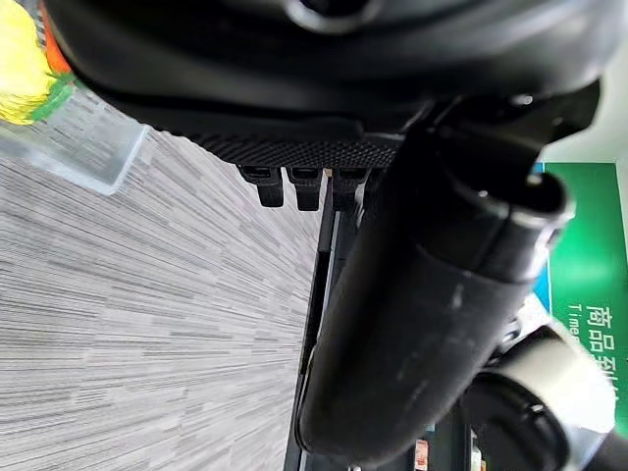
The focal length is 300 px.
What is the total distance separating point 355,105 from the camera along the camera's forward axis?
0.055 metres

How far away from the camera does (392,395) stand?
0.080 metres

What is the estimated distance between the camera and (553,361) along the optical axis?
236 mm

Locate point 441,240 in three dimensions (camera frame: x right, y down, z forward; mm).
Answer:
(24, -1, 65)

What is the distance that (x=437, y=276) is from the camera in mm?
68

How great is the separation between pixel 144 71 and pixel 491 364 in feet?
0.941

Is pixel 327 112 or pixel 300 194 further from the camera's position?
pixel 300 194

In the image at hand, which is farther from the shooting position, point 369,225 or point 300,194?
point 300,194

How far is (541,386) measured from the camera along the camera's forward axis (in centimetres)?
22.6

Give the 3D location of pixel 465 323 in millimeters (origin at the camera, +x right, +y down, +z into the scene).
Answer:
(33, 18, 71)

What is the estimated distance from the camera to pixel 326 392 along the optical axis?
0.091 m

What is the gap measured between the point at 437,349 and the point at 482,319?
1.3cm

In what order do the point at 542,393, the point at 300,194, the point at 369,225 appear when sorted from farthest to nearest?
the point at 542,393, the point at 300,194, the point at 369,225

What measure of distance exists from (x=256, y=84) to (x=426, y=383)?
0.080 m

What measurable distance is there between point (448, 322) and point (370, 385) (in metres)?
0.029

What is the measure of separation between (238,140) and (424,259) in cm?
5.4

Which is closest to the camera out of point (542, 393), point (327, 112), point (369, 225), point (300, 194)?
point (327, 112)

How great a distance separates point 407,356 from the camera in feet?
0.257

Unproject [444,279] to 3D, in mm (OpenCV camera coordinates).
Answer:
(26, 7, 68)

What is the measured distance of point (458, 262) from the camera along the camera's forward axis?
0.213 ft

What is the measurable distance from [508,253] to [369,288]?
0.107ft

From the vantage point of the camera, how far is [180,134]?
7.0cm

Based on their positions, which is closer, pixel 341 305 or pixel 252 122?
pixel 252 122
